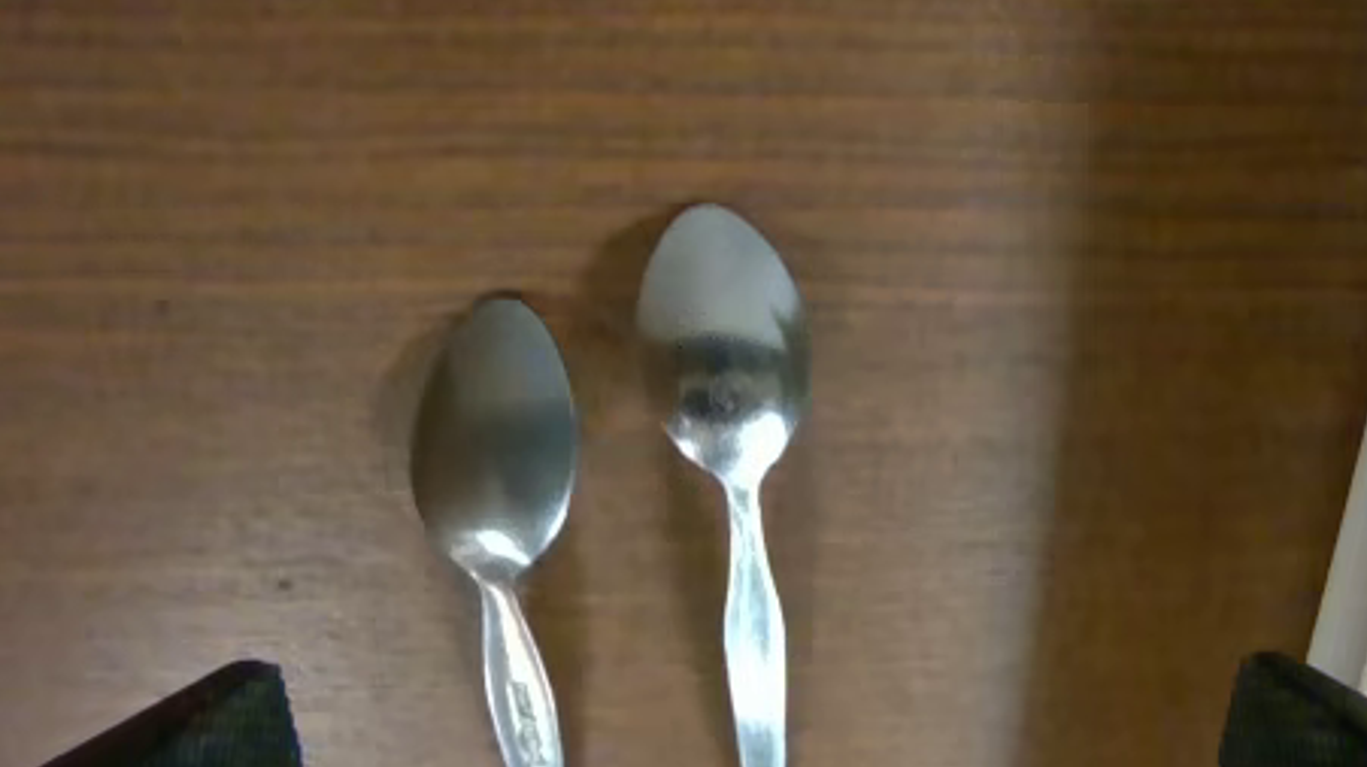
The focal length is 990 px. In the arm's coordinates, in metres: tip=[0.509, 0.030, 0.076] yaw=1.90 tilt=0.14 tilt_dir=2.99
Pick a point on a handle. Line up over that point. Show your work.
Handle: pixel (510, 662)
Where the gripper would land: (734, 419)
Offset right in the picture ~ -0.041 m
Offset up in the picture ~ -0.048 m
Picture right, in the arm's axes = (cos(yaw), sin(yaw)) = (cos(1.90), sin(1.90)) = (-0.323, 0.946)
Picture up, in the arm's axes = (-sin(yaw), cos(yaw)) = (-0.946, -0.323)
Move = offset right * picture right + offset up * picture up = -0.041 * (-0.323, 0.946) + (-0.048) * (-0.946, -0.323) = (0.059, -0.023) m
Goal = tip + move = (0.509, 0.030) + (0.059, -0.023) = (0.568, 0.007) m
Length of the move = sqrt(0.059**2 + (-0.023)**2) = 0.063 m
Already lined up (within 0.02 m)? 0.063 >= 0.02, so no
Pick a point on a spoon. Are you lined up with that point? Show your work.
Spoon: pixel (719, 310)
Where the gripper would land: (734, 419)
Offset right in the picture ~ -0.001 m
Offset up in the picture ~ 0.017 m
Picture right, in the arm's axes = (cos(yaw), sin(yaw)) = (cos(1.90), sin(1.90)) = (-0.323, 0.946)
Picture up, in the arm's axes = (-sin(yaw), cos(yaw)) = (-0.946, -0.323)
Move = offset right * picture right + offset up * picture up = -0.001 * (-0.323, 0.946) + 0.017 * (-0.946, -0.323) = (-0.016, -0.006) m
Goal = tip + move = (0.509, 0.030) + (-0.016, -0.006) = (0.493, 0.024) m
Length of the move = sqrt((-0.016)**2 + (-0.006)**2) = 0.017 m
Lined up (within 0.02 m)? 0.017 < 0.02, so yes
